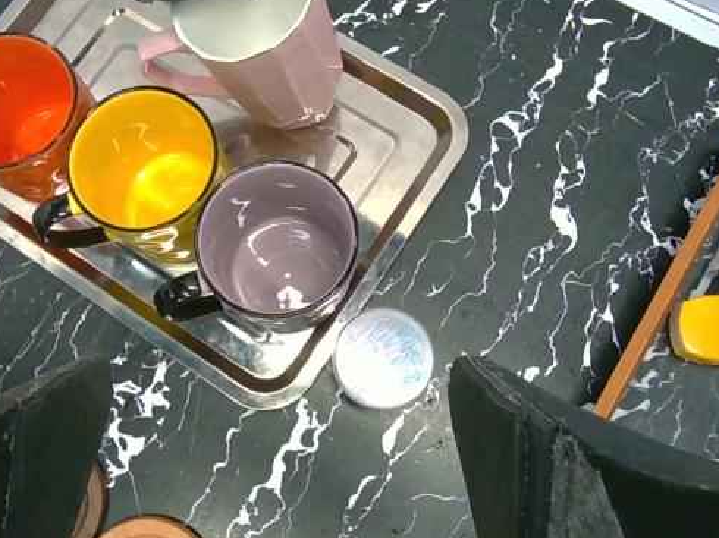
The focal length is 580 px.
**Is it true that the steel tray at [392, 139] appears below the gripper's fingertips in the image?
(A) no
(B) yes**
A

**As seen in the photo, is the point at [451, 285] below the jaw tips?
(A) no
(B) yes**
A

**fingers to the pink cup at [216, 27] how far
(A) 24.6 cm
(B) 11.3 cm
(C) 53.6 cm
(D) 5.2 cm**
A

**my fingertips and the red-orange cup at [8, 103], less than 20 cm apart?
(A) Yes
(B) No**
B

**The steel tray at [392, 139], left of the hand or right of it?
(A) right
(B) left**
A

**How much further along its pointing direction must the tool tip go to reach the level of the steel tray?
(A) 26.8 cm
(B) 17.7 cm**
A

